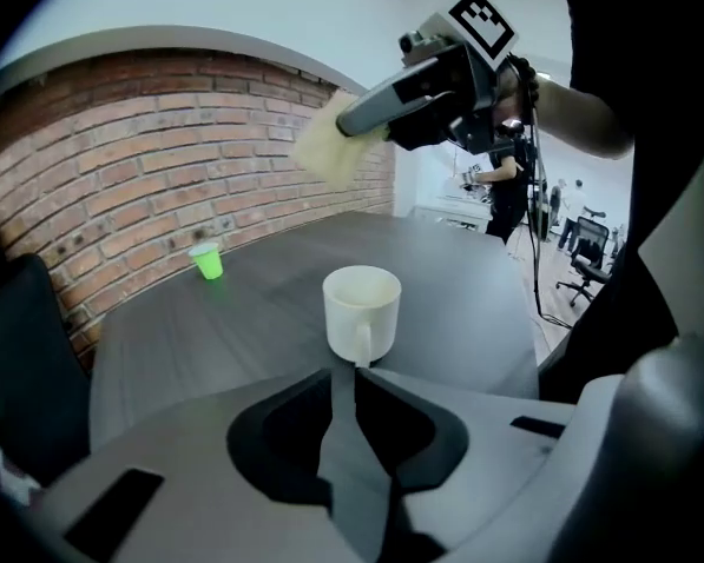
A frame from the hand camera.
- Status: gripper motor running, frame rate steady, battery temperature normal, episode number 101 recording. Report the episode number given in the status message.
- episode 101
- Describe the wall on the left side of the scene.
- a red brick wall
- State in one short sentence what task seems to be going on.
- Two grippers seem to be used to wipe or clean a mug with a pale yellow cloth or sponge.
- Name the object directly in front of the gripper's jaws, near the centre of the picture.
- a white mug
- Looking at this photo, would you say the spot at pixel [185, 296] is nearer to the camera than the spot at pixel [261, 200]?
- yep
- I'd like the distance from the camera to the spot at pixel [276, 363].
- In camera coordinates, the spot at pixel [276, 363] has a depth of 21.6 cm.
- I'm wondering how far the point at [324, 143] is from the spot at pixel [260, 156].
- The distance separating the spot at pixel [260, 156] and the point at [324, 143] is roughly 66.0 cm.
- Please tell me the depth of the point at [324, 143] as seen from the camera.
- Looking through the camera, the point at [324, 143] is about 14.7 cm away.
